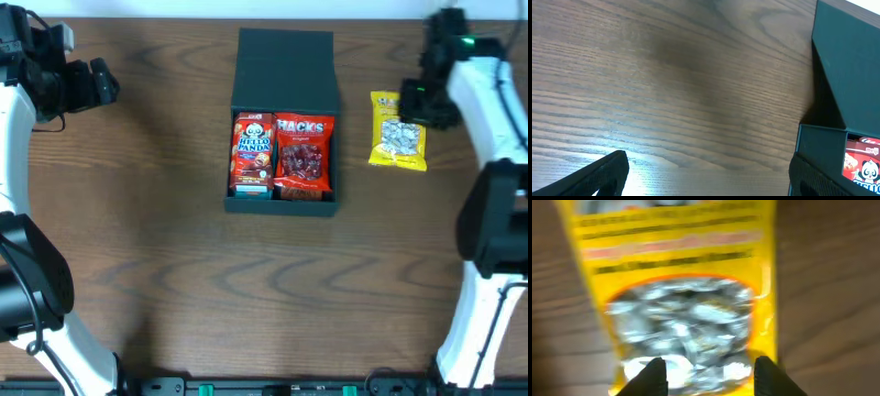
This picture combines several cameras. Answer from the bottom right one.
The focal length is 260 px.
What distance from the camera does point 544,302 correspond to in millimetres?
164

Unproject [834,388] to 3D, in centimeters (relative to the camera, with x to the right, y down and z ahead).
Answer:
(8.7, 6.1, 17.7)

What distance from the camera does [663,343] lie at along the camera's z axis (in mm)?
141

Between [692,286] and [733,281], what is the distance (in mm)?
21

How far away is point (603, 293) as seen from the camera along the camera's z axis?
0.13m

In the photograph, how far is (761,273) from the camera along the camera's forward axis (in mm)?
133

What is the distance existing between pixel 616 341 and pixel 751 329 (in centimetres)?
7.4

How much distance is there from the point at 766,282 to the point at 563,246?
0.12 m

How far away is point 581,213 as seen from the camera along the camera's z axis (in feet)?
0.41

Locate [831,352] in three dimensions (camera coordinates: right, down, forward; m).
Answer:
(0.081, 0.035, 0.167)

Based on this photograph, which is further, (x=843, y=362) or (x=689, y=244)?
(x=843, y=362)

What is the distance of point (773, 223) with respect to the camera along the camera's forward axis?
141mm

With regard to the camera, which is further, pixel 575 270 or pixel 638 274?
pixel 575 270

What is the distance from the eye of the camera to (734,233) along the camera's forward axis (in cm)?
12.5

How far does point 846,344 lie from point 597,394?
0.17 meters

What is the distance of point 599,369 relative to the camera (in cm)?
17.9

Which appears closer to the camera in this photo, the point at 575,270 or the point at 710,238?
the point at 710,238

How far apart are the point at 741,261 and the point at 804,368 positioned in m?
0.09

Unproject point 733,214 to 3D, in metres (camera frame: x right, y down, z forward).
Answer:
(0.014, -0.041, 0.124)

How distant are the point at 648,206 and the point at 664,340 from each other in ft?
0.23

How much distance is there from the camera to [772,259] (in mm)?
134
